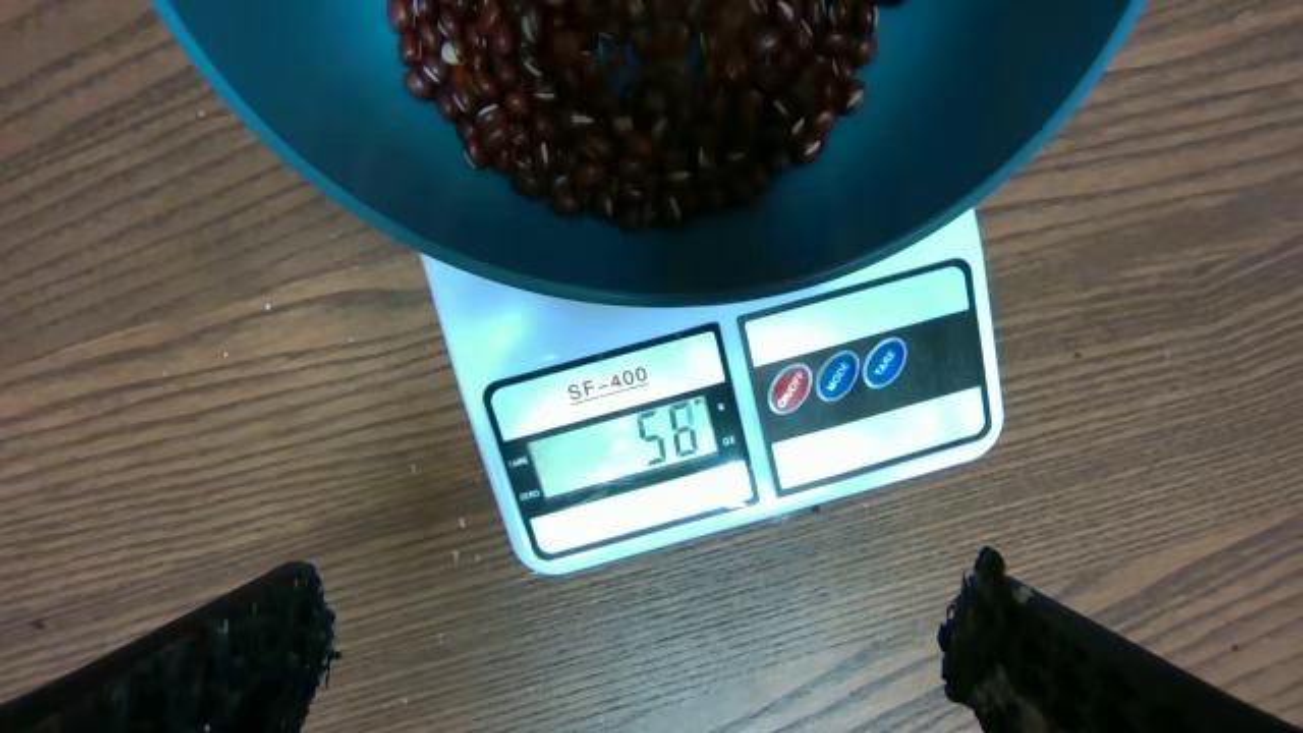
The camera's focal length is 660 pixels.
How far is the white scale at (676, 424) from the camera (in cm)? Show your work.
True size ~ 15.2 cm
Edge pixels: (470, 419), (993, 355)
Apparent size = sqrt((993 - 470)**2 + (419 - 355)**2) = 527 px
Depth = focal length * true size / apparent size = 660 * 15.2 / 527 = 19.0 cm
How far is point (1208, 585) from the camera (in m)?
0.225
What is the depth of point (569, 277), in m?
0.106
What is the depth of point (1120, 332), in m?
0.214
